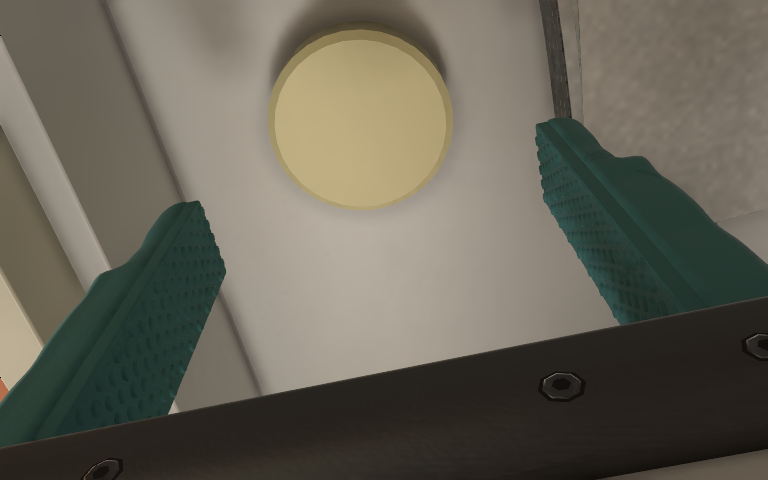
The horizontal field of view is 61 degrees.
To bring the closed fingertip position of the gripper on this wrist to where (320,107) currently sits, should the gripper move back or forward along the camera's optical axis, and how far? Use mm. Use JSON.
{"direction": "forward", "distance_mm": 57}

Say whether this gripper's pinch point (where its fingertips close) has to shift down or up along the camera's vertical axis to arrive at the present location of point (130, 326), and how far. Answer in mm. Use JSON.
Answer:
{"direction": "down", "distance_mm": 28}

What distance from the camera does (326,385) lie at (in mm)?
77

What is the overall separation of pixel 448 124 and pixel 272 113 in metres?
0.07

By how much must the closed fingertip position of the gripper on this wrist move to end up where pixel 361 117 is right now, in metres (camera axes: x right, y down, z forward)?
(-0.005, -0.034, 0.059)

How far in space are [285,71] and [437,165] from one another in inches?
2.63

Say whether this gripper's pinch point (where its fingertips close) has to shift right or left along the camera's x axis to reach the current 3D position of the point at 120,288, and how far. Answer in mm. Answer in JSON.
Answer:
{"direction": "left", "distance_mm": 53}

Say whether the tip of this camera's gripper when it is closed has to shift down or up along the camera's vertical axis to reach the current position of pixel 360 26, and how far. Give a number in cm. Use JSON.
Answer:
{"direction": "up", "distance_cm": 6.7}

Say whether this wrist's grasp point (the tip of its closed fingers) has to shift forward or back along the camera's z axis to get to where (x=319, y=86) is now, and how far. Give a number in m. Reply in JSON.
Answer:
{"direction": "forward", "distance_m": 0.053}

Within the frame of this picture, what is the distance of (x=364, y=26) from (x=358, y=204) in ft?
0.22

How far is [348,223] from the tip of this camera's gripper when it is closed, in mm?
110

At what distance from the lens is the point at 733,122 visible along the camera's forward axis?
9.48 inches

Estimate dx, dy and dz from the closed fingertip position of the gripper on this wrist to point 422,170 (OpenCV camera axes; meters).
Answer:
(0.018, -0.016, 0.068)

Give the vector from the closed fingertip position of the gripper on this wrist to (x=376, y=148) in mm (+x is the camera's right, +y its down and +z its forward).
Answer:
(0, -24, 64)

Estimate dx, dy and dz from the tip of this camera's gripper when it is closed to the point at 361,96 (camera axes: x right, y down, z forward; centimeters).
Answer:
(-0.5, -4.1, 5.5)

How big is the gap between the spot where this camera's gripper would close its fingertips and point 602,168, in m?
0.07

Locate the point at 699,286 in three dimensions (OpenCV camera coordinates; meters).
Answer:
(0.045, 0.007, 0.095)

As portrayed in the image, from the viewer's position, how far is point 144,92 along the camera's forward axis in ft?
0.88

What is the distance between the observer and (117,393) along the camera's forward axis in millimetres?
120

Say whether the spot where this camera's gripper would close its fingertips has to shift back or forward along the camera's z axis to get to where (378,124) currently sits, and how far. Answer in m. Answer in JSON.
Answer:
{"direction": "forward", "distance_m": 0.060}
